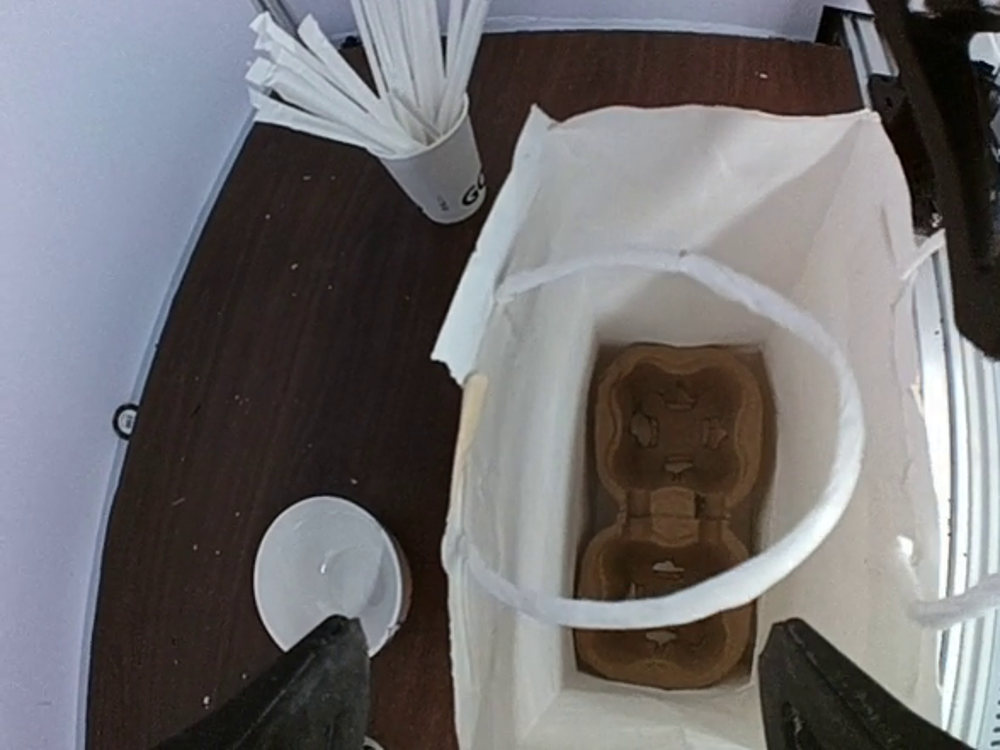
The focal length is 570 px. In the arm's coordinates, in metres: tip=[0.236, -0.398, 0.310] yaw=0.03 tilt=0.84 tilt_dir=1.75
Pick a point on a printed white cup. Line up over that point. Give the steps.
Printed white cup: pixel (439, 176)
Where the gripper would land: (638, 605)
Gap right in the image ~ -0.136 m
Gap up in the image ~ 0.309 m
Image right, in the arm's axes = (cos(yaw), sin(yaw)) = (cos(0.03), sin(0.03)) = (1.000, 0.030)
Image up, in the arm's axes = (-sin(yaw), cos(yaw)) = (-0.030, 1.000)
Move = gap right * image right + gap up * image up = -0.136 * (1.000, 0.030) + 0.309 * (-0.030, 1.000) = (-0.145, 0.305) m
Target = tip + move = (0.236, -0.398) + (-0.145, 0.305) = (0.091, -0.093) m
Distance to move = sqrt((-0.145)**2 + 0.305**2) = 0.338 m
Lined up to begin with (within 0.02 m)? 0.338 >= 0.02, so no
